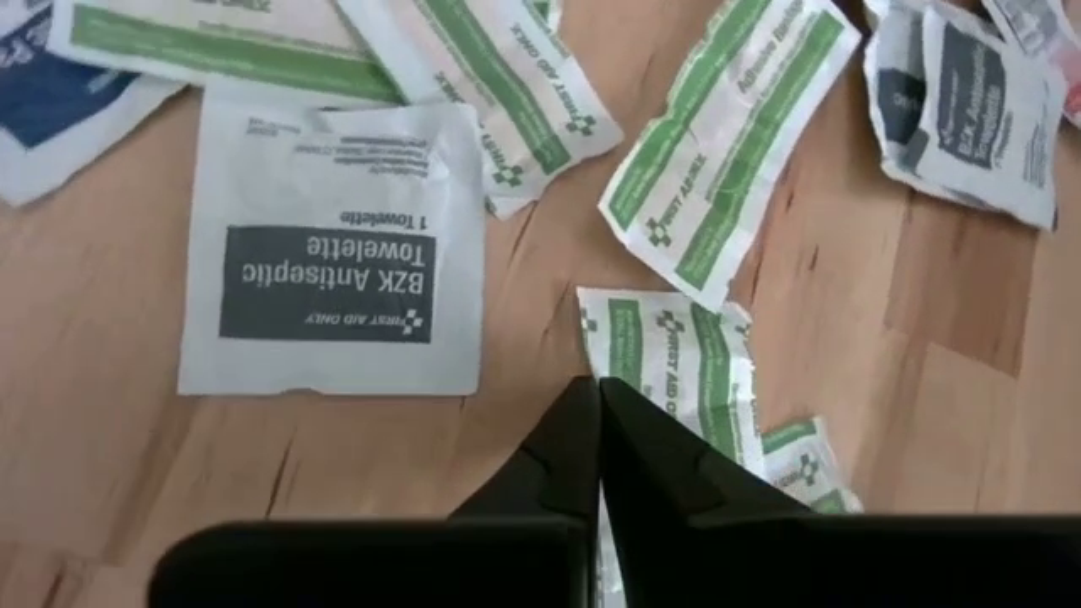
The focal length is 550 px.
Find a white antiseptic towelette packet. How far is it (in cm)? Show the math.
Position in the image: (330, 272)
Endpoints: (190, 238), (483, 261)
Size in pixels = sqrt((483 - 190)**2 + (261 - 238)**2) = 294 px
Actual size ~ 5.3 cm
Distance from the camera = focal length * actual size / size in pixels = 550 * 5.3 / 294 = 9.9 cm
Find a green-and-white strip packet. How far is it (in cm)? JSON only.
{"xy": [676, 362], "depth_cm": 11.9}
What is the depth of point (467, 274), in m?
0.109
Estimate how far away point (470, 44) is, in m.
0.113
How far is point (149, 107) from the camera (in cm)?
9.8
